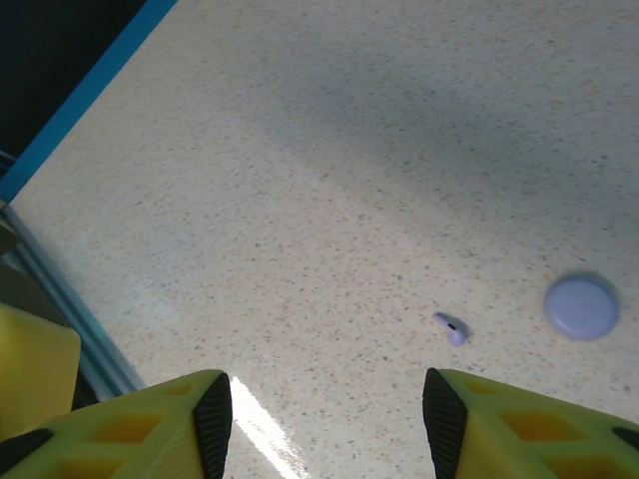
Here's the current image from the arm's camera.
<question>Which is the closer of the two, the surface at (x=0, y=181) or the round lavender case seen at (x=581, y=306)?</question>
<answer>round lavender case seen at (x=581, y=306)</answer>
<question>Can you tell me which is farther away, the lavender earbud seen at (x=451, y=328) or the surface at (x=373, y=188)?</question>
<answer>surface at (x=373, y=188)</answer>
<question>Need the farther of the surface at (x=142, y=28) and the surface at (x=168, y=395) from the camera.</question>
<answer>surface at (x=142, y=28)</answer>
